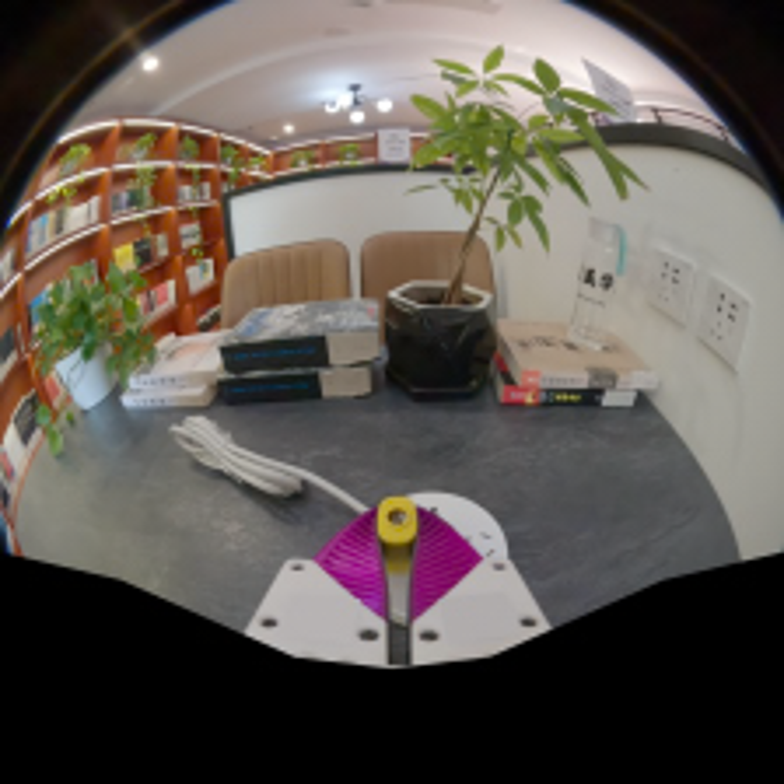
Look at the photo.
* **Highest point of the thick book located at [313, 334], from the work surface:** 9.0 cm.
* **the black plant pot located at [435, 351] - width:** 12.6 cm.
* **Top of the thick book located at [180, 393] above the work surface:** 2.6 cm.
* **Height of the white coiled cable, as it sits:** 4.3 cm.
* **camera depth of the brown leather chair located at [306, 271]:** 80.7 cm.
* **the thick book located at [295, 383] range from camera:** 36.6 cm.
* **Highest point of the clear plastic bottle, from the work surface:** 22.3 cm.
